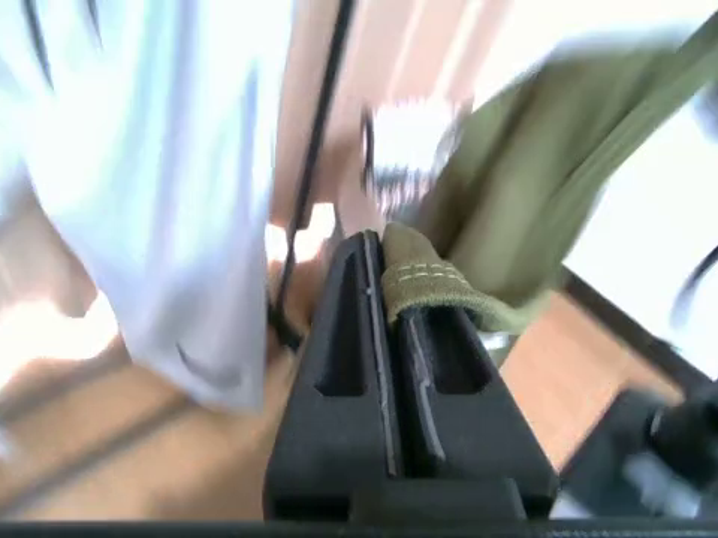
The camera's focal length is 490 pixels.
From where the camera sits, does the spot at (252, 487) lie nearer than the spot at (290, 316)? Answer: yep
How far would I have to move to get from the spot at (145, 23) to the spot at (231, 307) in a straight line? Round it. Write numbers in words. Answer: fourteen inches
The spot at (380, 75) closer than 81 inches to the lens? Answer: yep
